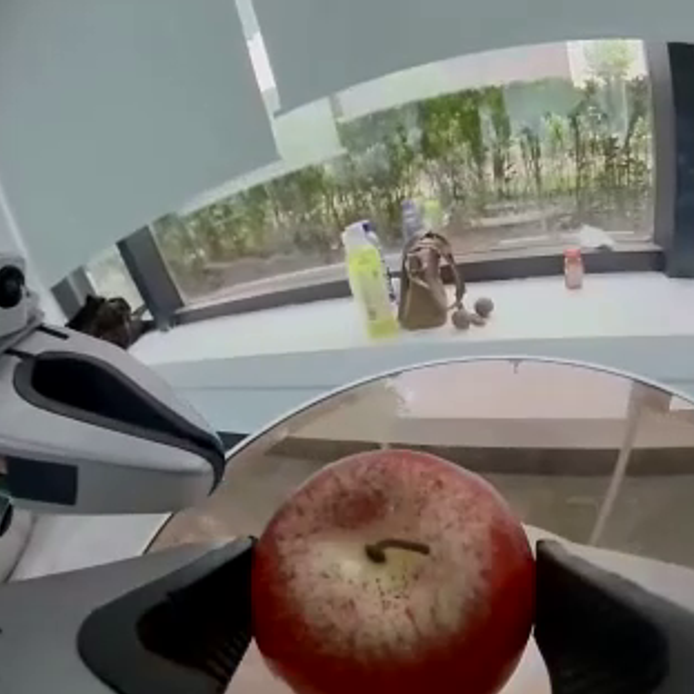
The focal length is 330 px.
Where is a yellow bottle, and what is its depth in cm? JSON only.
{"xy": [365, 276], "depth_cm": 65.1}
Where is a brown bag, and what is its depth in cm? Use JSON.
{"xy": [430, 281], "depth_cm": 63.5}
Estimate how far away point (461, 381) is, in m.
0.430
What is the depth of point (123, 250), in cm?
111.5
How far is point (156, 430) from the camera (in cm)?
13.9
